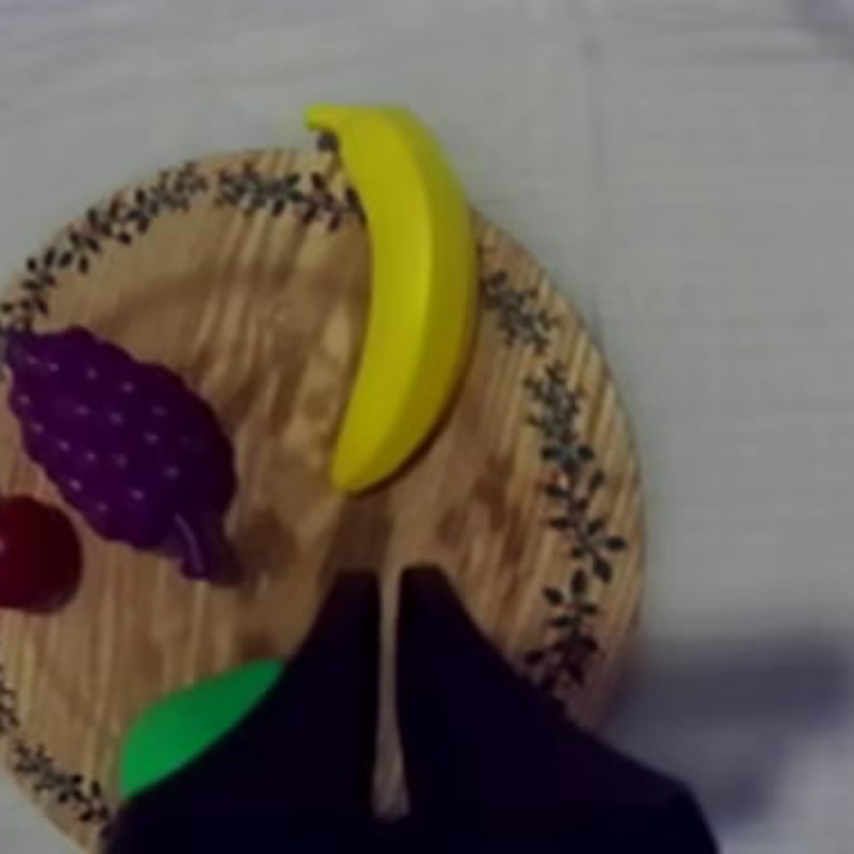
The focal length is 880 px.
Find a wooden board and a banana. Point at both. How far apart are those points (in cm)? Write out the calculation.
Wooden board: pixel (207, 269), depth: about 39.1 cm
Banana: pixel (419, 337), depth: about 31.4 cm
Difference in the image plane: about 10.0 cm
Depth difference = 39.1 - 31.4 = 7.7 cm
Straight-line distance = sqrt(difference in the image plane^2 + depth difference^2) = sqrt(10.0^2 + 7.7^2) = 12.6 cm
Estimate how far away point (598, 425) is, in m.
0.322
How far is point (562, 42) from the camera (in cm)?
35.3
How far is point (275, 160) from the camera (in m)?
0.383
